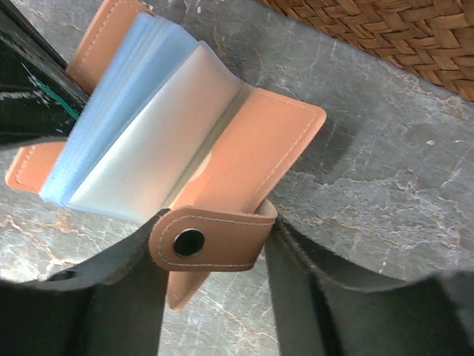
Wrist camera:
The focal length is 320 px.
Hey, is the brown woven divided basket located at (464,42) within 0.2 meters of your fingertips right now?
Answer: yes
